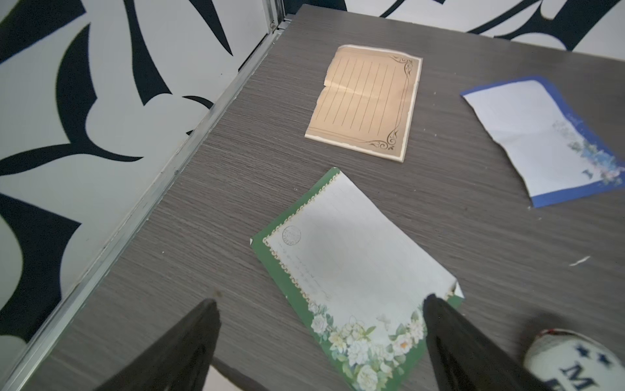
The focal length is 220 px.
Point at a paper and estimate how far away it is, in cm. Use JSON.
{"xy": [361, 118], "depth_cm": 29.2}
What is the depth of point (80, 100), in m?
0.23
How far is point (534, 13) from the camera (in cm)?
33.9
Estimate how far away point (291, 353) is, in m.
0.18
